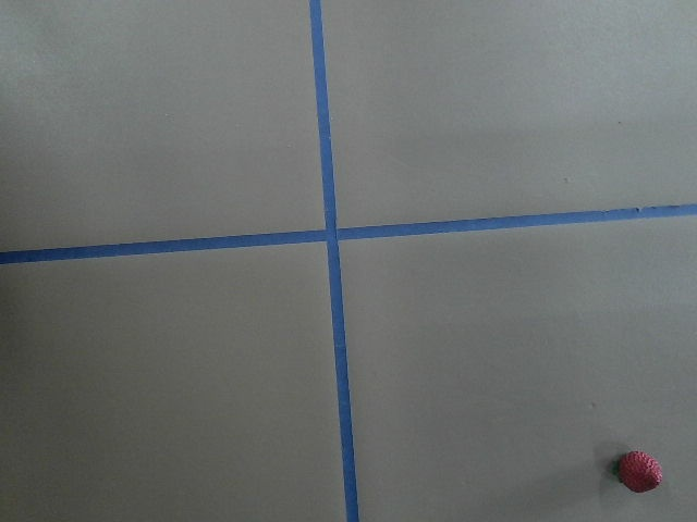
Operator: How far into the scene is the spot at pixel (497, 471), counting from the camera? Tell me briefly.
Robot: From the lens, the spot at pixel (497, 471) is about 41.5 cm away.
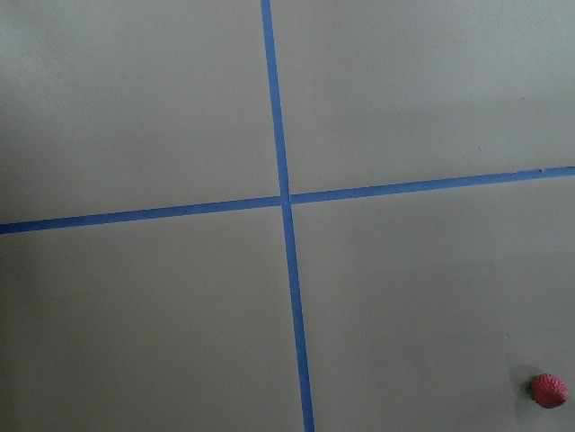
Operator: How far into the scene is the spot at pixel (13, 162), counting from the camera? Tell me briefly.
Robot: From the lens, the spot at pixel (13, 162) is about 42.8 cm away.
